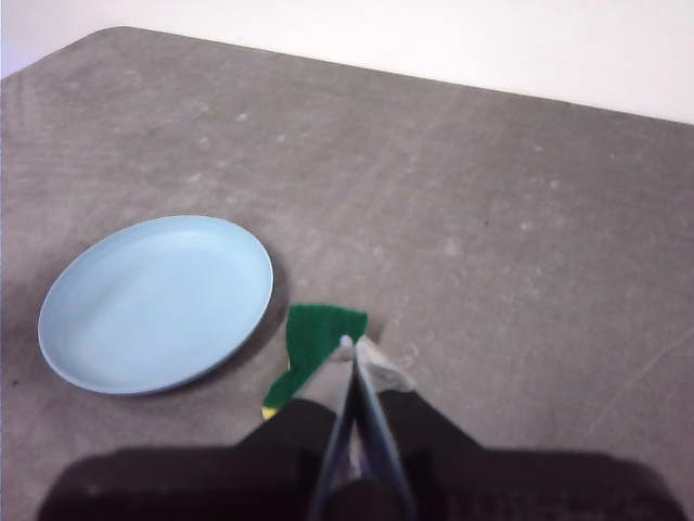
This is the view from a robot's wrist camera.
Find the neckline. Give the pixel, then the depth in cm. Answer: Neckline not visible
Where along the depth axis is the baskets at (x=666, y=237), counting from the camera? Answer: Can't see any baskets
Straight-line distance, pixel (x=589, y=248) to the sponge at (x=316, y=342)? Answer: Around 29.8 cm
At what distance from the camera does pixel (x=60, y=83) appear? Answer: Around 77.5 cm
